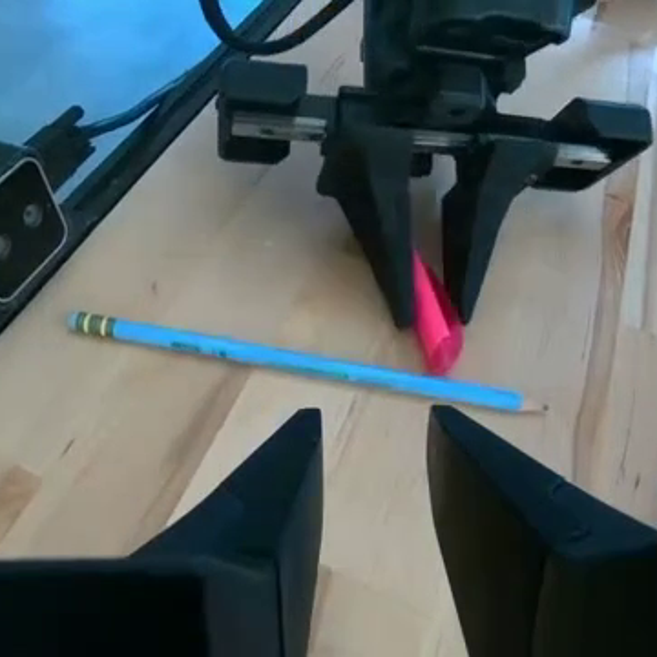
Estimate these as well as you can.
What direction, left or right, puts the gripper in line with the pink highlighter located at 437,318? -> right
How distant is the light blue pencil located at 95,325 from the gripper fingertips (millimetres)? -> about 157 mm
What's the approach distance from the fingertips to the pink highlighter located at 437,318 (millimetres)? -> about 128 mm
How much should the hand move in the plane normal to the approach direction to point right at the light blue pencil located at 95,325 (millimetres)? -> 96 mm left; 22 mm down
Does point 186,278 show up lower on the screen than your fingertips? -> no
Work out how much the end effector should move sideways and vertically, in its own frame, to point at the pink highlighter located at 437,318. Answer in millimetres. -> 38 mm right; 21 mm down
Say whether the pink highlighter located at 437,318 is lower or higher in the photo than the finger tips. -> higher
